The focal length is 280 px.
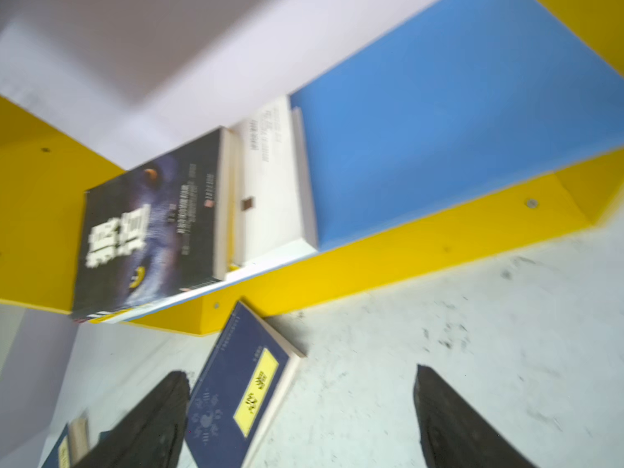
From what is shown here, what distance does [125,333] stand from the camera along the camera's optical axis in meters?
0.553

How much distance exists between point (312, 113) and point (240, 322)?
279mm

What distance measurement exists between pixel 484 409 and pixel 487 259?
0.132 meters

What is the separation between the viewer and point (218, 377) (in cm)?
39.0

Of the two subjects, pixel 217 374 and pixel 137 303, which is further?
pixel 217 374

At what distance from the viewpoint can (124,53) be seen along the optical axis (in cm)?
35.5

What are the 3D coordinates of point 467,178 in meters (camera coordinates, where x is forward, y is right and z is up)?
(0.198, 0.107, 0.036)

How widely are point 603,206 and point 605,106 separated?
0.106 m

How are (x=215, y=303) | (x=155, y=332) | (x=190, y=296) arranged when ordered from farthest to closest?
(x=155, y=332), (x=215, y=303), (x=190, y=296)

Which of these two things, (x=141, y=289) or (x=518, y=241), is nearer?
(x=141, y=289)

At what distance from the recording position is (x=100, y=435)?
478 millimetres

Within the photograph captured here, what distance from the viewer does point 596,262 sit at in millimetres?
264

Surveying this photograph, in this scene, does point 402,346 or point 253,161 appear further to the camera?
point 402,346

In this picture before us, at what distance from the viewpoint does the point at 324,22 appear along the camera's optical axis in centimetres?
36.2

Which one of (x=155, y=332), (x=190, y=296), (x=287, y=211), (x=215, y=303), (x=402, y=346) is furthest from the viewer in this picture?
(x=155, y=332)

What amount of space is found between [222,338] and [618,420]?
0.402 m

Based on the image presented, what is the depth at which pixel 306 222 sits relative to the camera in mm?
227

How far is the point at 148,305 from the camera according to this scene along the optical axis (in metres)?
0.280

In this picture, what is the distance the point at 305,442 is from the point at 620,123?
0.366m

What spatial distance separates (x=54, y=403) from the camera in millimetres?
597

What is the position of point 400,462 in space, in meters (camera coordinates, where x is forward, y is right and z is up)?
(0.275, 0.083, -0.201)

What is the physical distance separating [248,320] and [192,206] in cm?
19.6

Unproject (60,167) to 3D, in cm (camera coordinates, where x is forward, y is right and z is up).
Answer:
(31.6, -30.2, 7.4)
